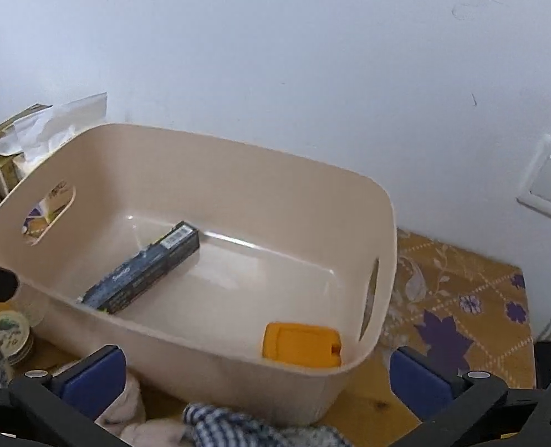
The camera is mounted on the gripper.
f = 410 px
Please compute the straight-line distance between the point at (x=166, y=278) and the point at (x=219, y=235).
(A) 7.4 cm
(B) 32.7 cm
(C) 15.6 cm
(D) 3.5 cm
(A) 7.4 cm

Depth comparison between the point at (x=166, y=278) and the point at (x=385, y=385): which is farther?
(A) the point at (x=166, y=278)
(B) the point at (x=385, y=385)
(A) the point at (x=166, y=278)

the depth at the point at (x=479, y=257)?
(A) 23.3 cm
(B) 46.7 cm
(B) 46.7 cm

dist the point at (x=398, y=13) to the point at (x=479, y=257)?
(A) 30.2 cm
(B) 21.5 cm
(A) 30.2 cm

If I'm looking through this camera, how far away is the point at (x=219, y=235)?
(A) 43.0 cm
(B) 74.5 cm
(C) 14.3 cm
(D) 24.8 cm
(A) 43.0 cm

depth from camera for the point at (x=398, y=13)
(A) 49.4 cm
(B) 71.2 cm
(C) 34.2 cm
(C) 34.2 cm

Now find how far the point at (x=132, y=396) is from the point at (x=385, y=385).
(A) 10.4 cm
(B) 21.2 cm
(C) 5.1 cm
(B) 21.2 cm

